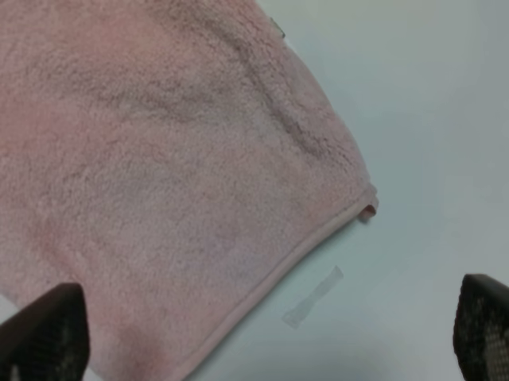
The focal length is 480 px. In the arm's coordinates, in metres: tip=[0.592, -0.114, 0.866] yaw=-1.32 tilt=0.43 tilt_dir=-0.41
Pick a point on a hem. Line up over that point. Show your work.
Hem: pixel (318, 237)
Going straight down, the gripper lands at: (193, 245)
Offset right in the picture ~ 0.058 m
Offset up in the picture ~ 0.002 m
Picture right, in the arm's axes = (cos(yaw), sin(yaw)) = (cos(-1.32), sin(-1.32)) = (0.248, -0.969)
Picture up, in the arm's axes = (-sin(yaw), cos(yaw)) = (0.969, 0.248)
Move = offset right * picture right + offset up * picture up = 0.058 * (0.248, -0.969) + 0.002 * (0.969, 0.248) = (0.016, -0.056) m
New position = tip + move = (0.592, -0.114) + (0.016, -0.056) = (0.608, -0.170) m
Length of the move = sqrt(0.016**2 + (-0.056)**2) = 0.058 m
Lined up already (within 0.02 m)? 0.058 >= 0.02, so no
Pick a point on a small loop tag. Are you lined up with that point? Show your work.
Small loop tag: pixel (367, 212)
Going straight down, the gripper lands at: (193, 245)
Offset right in the picture ~ 0.092 m
Offset up in the picture ~ 0.012 m
Picture right, in the arm's axes = (cos(yaw), sin(yaw)) = (cos(-1.32), sin(-1.32)) = (0.248, -0.969)
Picture up, in the arm's axes = (-sin(yaw), cos(yaw)) = (0.969, 0.248)
Move = offset right * picture right + offset up * picture up = 0.092 * (0.248, -0.969) + 0.012 * (0.969, 0.248) = (0.034, -0.086) m
New position = tip + move = (0.592, -0.114) + (0.034, -0.086) = (0.626, -0.200) m
Length of the move = sqrt(0.034**2 + (-0.086)**2) = 0.092 m
Lined up (within 0.02 m)? 0.092 >= 0.02, so no
